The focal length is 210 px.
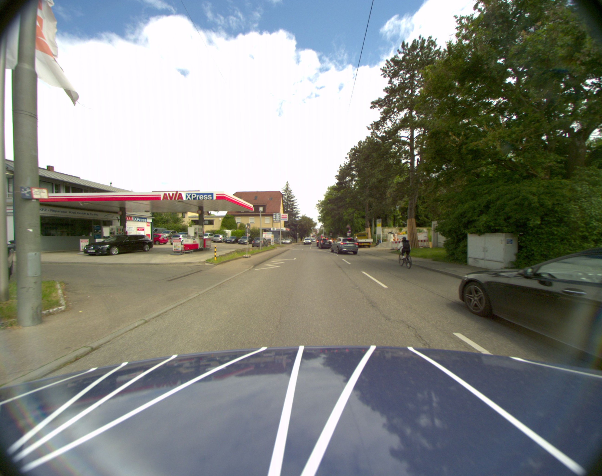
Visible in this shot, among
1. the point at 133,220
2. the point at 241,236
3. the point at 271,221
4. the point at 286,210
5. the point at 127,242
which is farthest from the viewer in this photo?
the point at 286,210

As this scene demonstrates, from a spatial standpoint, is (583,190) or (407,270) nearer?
(583,190)

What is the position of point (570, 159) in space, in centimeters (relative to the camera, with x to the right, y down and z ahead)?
(1171, -351, 922)

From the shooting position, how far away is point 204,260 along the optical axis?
1376cm

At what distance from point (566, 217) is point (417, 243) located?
1443cm

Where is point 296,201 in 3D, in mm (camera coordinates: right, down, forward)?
(-1844, -12993, 71260)

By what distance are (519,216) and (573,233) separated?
1371 millimetres

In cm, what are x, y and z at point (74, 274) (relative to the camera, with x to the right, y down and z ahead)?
(-956, 144, 887)

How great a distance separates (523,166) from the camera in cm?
846

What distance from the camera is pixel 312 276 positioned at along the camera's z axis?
8784 mm

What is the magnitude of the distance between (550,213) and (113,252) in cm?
2318

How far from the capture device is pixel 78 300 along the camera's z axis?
5788 mm

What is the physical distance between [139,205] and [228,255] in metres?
8.97

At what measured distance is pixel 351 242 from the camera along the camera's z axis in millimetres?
19426

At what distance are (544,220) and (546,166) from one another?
2042mm

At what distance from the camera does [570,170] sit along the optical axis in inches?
364

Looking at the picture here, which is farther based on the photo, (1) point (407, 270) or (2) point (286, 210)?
(2) point (286, 210)

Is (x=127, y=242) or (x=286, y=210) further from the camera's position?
(x=286, y=210)

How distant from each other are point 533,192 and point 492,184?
4.35 metres

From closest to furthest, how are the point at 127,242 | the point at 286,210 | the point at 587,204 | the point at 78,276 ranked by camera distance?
the point at 587,204 → the point at 78,276 → the point at 127,242 → the point at 286,210

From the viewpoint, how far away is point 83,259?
1352 centimetres

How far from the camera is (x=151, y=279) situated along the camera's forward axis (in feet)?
28.0

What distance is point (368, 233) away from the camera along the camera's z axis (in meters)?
38.0
